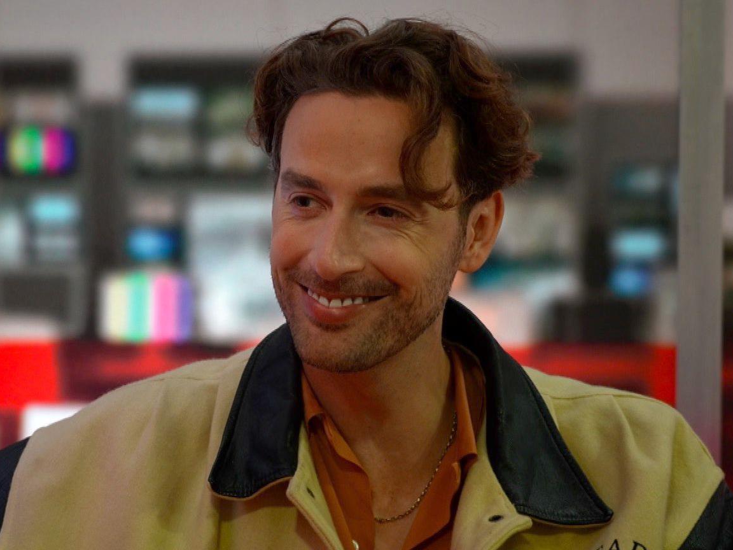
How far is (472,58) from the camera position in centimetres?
168

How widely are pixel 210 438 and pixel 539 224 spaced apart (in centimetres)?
219

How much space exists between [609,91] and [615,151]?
224 mm

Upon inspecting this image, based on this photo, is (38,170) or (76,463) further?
(38,170)

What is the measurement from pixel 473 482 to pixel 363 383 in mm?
232

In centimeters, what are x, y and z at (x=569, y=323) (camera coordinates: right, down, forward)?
(71, 17, 358)

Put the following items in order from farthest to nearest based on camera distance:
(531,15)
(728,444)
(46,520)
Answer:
(531,15), (728,444), (46,520)

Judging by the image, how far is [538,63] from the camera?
3.52 meters

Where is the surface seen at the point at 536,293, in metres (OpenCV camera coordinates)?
(0.60, 0.07, 3.60)

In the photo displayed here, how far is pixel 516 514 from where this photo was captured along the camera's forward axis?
1543mm

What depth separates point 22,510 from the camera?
1.56 metres

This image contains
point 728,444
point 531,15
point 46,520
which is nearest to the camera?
point 46,520

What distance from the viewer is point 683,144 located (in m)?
2.48

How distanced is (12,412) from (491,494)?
2.38m

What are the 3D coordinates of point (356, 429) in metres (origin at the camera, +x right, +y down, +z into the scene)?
(-0.02, 0.25, 1.67)

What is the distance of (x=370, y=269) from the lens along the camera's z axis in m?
1.54

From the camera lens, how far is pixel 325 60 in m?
1.62

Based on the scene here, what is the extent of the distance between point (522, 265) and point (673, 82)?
0.79 meters

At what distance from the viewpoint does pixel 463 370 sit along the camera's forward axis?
1819mm

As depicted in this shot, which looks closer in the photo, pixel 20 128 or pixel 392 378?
pixel 392 378

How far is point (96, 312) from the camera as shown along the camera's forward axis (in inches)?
140

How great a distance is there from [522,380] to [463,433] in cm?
14
